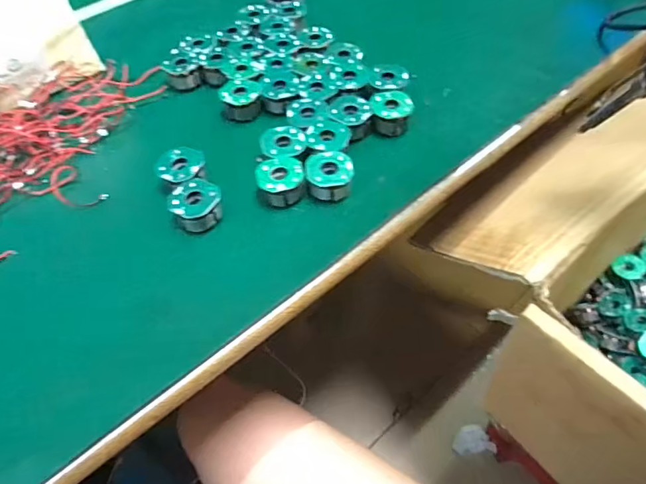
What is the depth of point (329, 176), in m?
0.294
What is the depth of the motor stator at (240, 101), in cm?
35.8
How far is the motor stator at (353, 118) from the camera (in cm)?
34.1
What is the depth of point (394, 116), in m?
0.330
